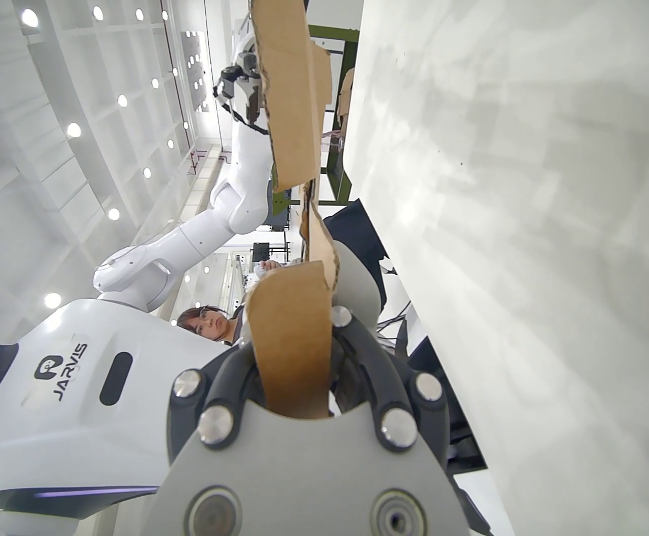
The spot at pixel x=369, y=196 and the spot at pixel x=420, y=91: which of them is farther from the lens? Answer: The spot at pixel x=369, y=196.
From the camera's point of view, which is nearer: the spot at pixel x=60, y=432 or the spot at pixel x=514, y=78? Answer: The spot at pixel x=514, y=78.
Let me know the depth of the spot at pixel x=319, y=390. Use cm. Round it. Answer: 9cm.
I'm trying to figure out if the spot at pixel x=114, y=292 or the spot at pixel x=184, y=183 is closer to the camera. Which? Answer: The spot at pixel x=114, y=292.
